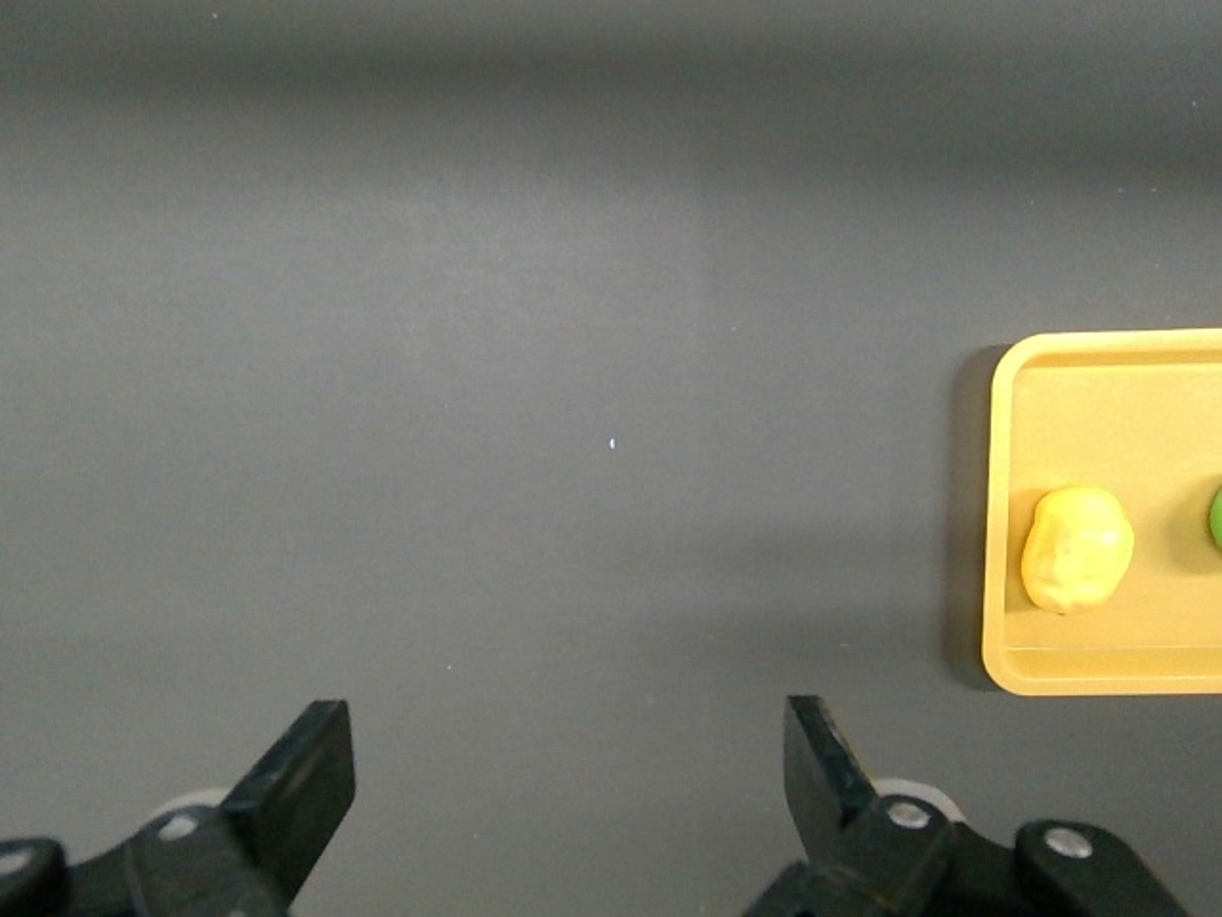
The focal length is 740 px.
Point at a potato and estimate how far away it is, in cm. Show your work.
Pixel: (1074, 549)
Opposite edges: (1059, 612), (1097, 488)
Size in the image = sqrt((1097 - 1059)**2 + (612 - 488)**2) = 130 px
True size ~ 9.1 cm
Depth = focal length * true size / size in the image = 740 * 9.1 / 130 = 51.8 cm
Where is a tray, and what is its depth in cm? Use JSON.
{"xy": [1087, 390], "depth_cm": 53.3}
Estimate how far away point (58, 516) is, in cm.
57.3
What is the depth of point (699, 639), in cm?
56.8
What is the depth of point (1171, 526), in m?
0.544
